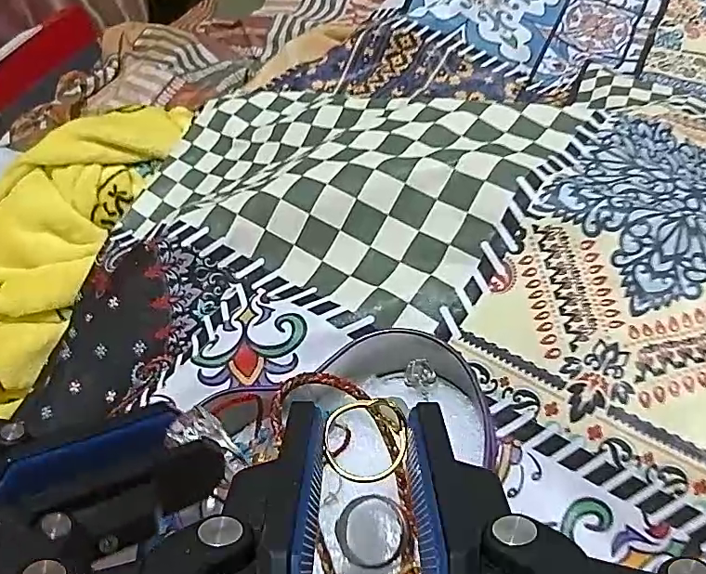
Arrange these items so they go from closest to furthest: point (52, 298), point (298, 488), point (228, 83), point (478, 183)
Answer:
point (298, 488) → point (478, 183) → point (52, 298) → point (228, 83)

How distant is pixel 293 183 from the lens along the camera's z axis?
250mm

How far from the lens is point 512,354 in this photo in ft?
0.642

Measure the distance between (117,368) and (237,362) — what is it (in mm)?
72

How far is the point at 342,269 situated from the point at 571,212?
95 millimetres

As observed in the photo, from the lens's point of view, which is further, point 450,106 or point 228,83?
point 228,83

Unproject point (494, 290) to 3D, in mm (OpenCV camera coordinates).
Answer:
(54, 1, 213)

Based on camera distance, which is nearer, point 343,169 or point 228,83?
point 343,169

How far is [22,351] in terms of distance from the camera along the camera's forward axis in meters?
0.374

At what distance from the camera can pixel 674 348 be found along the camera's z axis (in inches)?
6.64

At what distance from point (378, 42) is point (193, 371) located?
13.15 inches

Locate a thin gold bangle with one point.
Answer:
[367, 443]

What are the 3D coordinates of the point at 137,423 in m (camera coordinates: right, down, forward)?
(-0.056, 0.036, 0.140)

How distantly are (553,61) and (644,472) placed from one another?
37.5 centimetres

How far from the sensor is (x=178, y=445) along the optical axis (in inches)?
5.59

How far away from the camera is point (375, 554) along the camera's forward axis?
15.2cm

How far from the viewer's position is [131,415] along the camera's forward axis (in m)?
0.142

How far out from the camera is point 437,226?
22.9 centimetres
